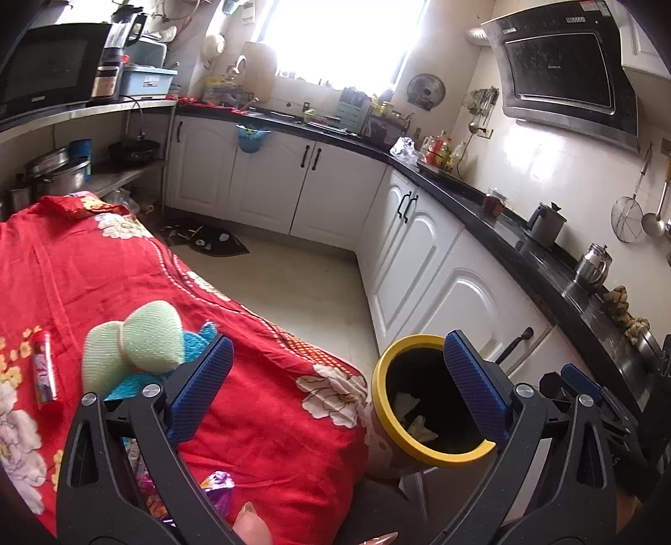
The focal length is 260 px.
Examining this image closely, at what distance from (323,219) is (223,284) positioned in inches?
27.06

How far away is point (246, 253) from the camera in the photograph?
4.694 ft

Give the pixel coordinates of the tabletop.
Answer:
(260,419)

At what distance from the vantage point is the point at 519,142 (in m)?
1.02

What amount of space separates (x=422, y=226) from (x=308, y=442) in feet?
2.71

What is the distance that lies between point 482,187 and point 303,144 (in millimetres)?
1070

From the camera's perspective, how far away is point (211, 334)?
0.777ft

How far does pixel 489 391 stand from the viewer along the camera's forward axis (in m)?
0.07

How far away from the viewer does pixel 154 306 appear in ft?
0.68

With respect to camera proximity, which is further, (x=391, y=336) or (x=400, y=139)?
(x=400, y=139)

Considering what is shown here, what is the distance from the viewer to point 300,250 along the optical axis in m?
1.63

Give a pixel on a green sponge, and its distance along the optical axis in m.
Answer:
(139, 344), 0.169 m

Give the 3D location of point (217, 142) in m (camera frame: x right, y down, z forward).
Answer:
(-0.644, -0.679, 1.189)

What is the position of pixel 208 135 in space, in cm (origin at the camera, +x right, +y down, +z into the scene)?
(-69.4, -72.2, 115.9)

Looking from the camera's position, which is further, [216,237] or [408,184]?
[216,237]

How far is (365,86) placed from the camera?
1554 millimetres

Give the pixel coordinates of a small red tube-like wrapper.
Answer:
[44, 369]

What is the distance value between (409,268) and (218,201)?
114.2 centimetres

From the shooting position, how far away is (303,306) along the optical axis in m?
1.23

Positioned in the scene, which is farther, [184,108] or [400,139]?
[400,139]
